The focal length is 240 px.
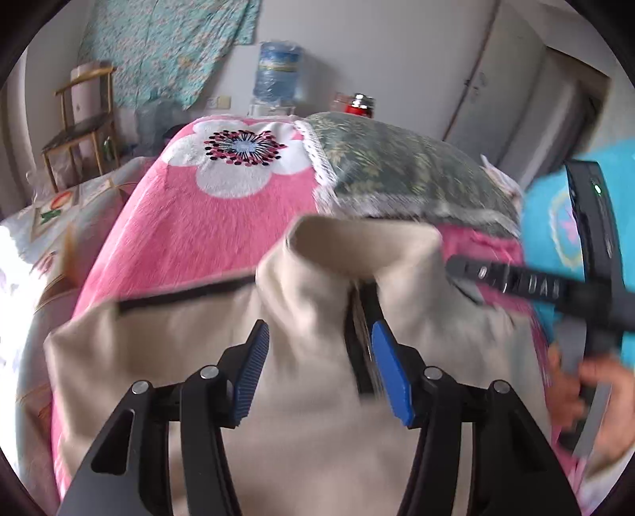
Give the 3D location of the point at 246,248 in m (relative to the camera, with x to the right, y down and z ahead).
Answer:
(-0.065, -0.019, 0.222)

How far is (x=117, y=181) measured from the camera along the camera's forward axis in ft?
0.81

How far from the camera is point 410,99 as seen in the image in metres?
1.31

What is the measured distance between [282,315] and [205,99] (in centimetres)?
165.8

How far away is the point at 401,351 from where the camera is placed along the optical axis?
0.279 ft

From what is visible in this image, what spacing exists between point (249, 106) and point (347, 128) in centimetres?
130.8

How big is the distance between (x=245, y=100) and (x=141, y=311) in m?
1.59

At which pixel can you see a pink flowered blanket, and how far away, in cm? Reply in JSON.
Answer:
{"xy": [199, 238], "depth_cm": 21.2}

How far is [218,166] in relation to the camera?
11.13 inches

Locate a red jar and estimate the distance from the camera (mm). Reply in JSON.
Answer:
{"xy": [361, 107], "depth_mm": 549}

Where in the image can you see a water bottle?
[278, 76]

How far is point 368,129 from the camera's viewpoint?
356mm

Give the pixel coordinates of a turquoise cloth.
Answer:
(556, 214)

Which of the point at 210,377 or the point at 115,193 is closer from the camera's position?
the point at 210,377

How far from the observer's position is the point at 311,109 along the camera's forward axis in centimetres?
136.6

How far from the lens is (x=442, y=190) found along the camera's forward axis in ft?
1.13

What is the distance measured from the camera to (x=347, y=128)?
34.1 cm

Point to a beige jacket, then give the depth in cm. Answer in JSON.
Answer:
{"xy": [318, 397], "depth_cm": 15.0}

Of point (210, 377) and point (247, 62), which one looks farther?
point (247, 62)

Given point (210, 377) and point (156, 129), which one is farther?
point (156, 129)

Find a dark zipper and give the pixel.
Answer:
(361, 349)

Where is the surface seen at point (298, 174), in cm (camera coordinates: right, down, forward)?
(-2.4, -12.5, 31.0)

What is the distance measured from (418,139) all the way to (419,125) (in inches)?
57.83
